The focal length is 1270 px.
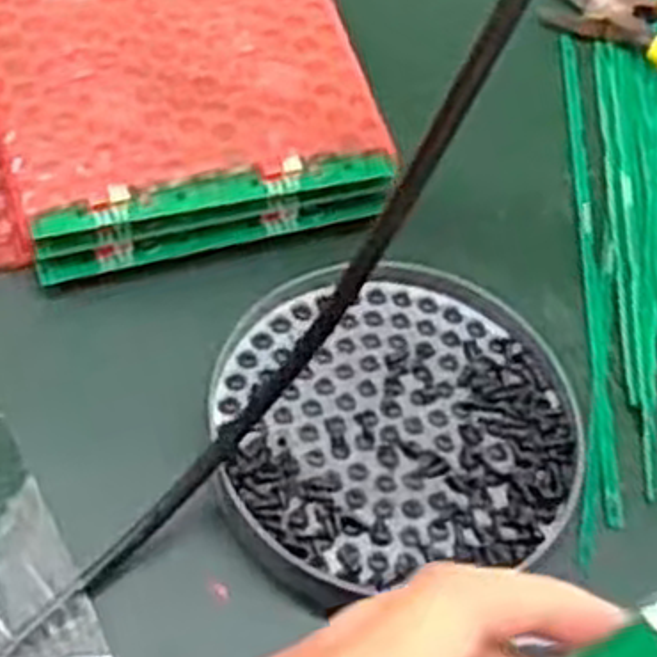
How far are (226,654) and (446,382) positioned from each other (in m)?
0.11

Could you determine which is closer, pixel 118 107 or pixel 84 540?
pixel 84 540

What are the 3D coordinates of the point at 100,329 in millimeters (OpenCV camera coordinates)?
(-76, 0, 419)

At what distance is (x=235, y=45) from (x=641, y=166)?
0.16m

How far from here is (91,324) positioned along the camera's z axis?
419mm

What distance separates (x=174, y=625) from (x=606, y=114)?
26.5cm

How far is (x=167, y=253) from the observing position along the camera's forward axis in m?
0.43

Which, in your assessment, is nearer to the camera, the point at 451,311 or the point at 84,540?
the point at 84,540

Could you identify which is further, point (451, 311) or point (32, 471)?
point (451, 311)

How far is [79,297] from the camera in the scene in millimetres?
424

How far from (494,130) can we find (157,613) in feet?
0.75

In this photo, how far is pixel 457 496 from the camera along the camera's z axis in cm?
39.6

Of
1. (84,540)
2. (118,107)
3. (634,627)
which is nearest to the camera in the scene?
(634,627)

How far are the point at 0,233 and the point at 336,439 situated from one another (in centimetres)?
13.6

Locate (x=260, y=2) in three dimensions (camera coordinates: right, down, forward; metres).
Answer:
(-0.025, -0.119, 0.458)

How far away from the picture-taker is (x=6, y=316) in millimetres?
416

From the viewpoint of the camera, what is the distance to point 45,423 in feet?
1.31

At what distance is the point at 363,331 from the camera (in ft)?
1.39

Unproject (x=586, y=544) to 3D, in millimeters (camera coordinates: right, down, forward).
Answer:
(79, 66, 407)

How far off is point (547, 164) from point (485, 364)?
0.10 meters

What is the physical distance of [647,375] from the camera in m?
0.44

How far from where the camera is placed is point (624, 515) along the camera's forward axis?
414 mm

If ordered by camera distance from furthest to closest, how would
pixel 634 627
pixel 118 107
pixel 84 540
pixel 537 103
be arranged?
pixel 537 103 → pixel 118 107 → pixel 84 540 → pixel 634 627
